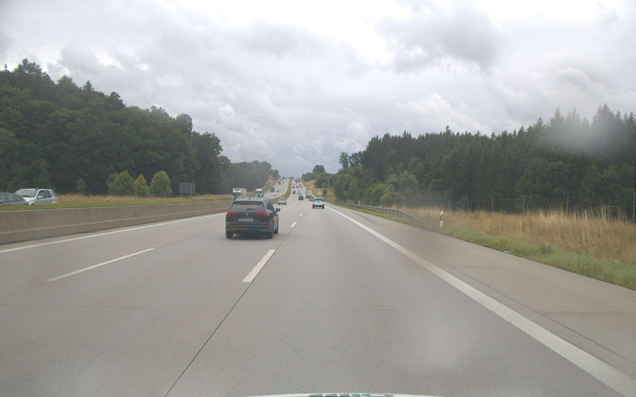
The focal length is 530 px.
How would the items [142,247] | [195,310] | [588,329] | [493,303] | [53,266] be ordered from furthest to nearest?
1. [142,247]
2. [53,266]
3. [493,303]
4. [195,310]
5. [588,329]

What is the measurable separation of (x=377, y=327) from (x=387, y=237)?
1477cm

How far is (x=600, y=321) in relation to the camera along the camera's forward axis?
6795 millimetres

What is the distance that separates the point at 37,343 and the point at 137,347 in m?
1.09

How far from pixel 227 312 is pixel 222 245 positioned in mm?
9736

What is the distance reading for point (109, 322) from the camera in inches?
257

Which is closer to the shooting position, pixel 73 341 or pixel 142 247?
pixel 73 341

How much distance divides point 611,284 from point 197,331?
7.67m

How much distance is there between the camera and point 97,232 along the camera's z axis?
75.4ft

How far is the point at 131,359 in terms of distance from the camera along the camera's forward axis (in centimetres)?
503

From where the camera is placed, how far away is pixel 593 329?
639cm

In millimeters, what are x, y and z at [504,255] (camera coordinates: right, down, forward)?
(5020, 1583, 14765)

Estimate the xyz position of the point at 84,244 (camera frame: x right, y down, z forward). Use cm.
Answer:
(-731, 146, 1640)

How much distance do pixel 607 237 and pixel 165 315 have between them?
54.1ft

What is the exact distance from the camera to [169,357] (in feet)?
16.5

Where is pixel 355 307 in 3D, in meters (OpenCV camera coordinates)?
(0.46, 1.51, 7.57)

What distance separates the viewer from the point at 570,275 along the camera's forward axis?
10.9 meters

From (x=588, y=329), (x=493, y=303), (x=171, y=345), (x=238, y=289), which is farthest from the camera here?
(x=238, y=289)

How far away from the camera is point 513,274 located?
1102cm

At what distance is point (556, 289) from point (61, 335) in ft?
25.3

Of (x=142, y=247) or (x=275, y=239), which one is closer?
(x=142, y=247)

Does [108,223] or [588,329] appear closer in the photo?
[588,329]

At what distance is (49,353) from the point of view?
5172 mm
